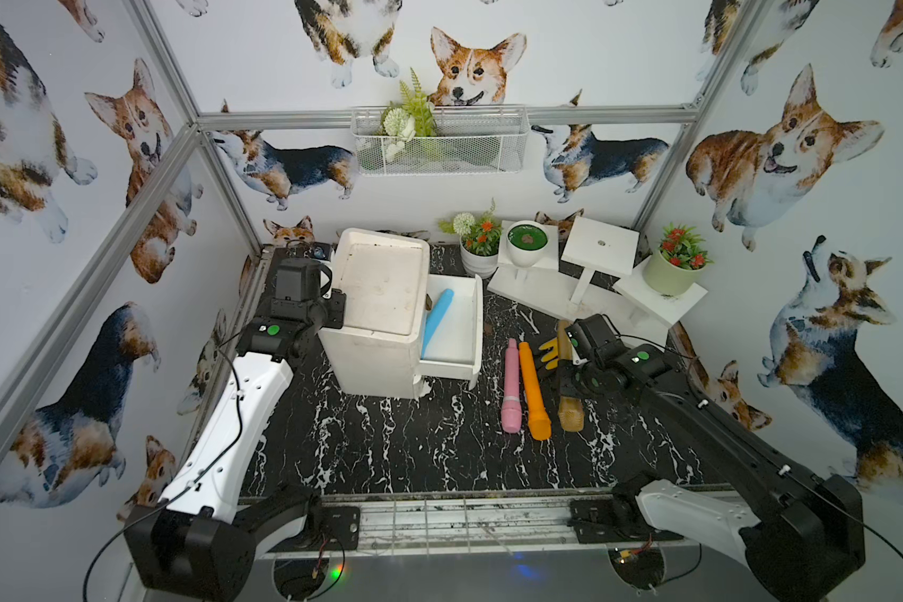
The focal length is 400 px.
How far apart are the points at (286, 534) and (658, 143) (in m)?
1.179
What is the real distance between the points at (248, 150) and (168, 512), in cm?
86.9
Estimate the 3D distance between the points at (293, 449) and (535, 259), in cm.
69.5
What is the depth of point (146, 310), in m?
0.768
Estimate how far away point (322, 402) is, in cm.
91.8
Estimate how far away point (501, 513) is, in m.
0.773
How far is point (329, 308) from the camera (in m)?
0.680
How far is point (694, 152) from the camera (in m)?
1.000
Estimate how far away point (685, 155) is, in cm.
101.7
